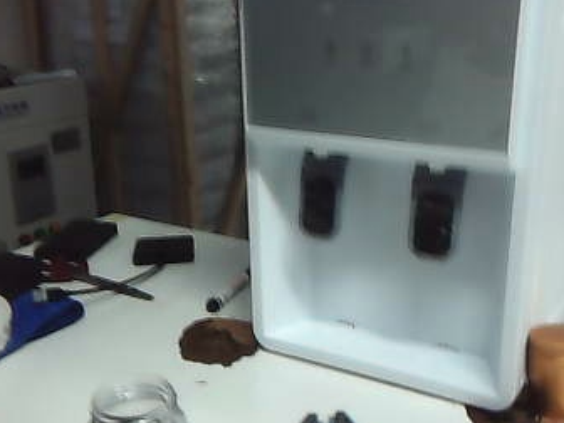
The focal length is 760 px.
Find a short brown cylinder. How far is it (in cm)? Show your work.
Location: (558, 348)
Edges: (557, 324), (557, 417)
Size in pixels = 417 - 324 = 93 px
True size ~ 7.4 cm
Distance from the camera = focal length * true size / size in pixels = 760 * 7.4 / 93 = 60.5 cm
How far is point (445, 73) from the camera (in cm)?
54.5
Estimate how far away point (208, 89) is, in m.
2.404
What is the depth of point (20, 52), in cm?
254.9
